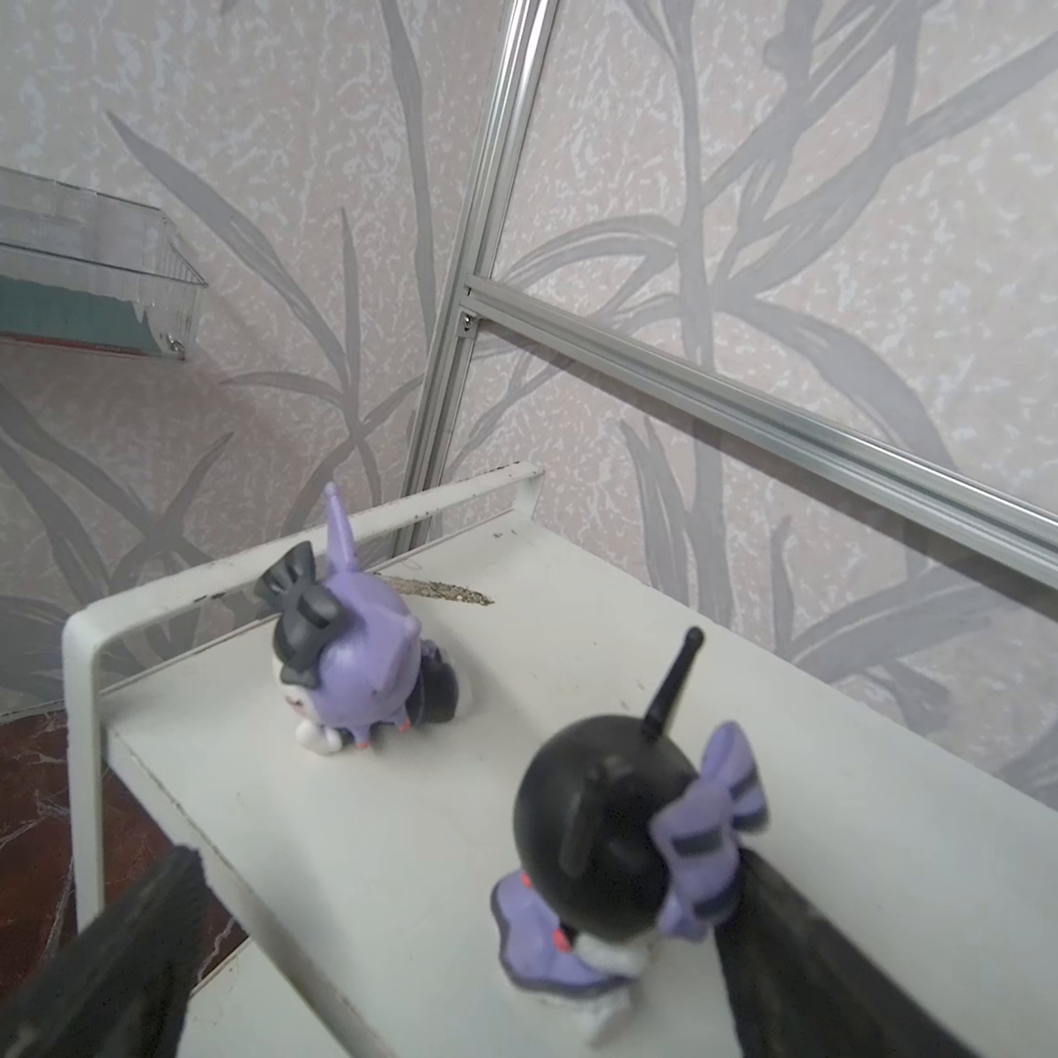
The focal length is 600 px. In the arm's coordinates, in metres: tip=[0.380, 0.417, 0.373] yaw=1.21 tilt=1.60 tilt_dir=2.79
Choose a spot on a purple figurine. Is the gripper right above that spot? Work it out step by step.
Purple figurine: at (359, 670)
Spot straight below the gripper: (409, 980)
Error right in the image ≈ -0.019 m
Error up in the image ≈ 0.036 m
Image right, in the arm's axes = (cos(yaw), sin(yaw)) = (cos(1.21), sin(1.21)) = (0.353, 0.936)
Image up, in the arm's axes = (-sin(yaw), cos(yaw)) = (-0.936, 0.353)
Move = error right · image right + error up · image up = -0.019 · (0.353, 0.936) + 0.036 · (-0.936, 0.353) = (-0.040, -0.005) m
Target = tip + move = (0.380, 0.417) + (-0.040, -0.005) = (0.340, 0.412) m
Distance to move = √((-0.040)² + (-0.005)²) = 0.040 m
Lined up (within 0.02 m)? 0.040 ≥ 0.02, so no
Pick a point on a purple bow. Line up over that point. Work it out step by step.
Purple bow: at (723, 802)
Spot straight below the gripper: (409, 980)
Error right in the image ≈ 0.037 m
Error up in the image ≈ -0.001 m
Image right, in the arm's axes = (cos(yaw), sin(yaw)) = (cos(1.21), sin(1.21)) = (0.353, 0.936)
Image up, in the arm's axes = (-sin(yaw), cos(yaw)) = (-0.936, 0.353)
Move = error right · image right + error up · image up = 0.037 · (0.353, 0.936) + (-0.001) · (-0.936, 0.353) = (0.014, 0.034) m
Target = tip + move = (0.380, 0.417) + (0.014, 0.034) = (0.394, 0.451) m
Distance to move = √(0.014² + 0.034²) = 0.037 m
Already lined up (within 0.02 m)? 0.037 ≥ 0.02, so no
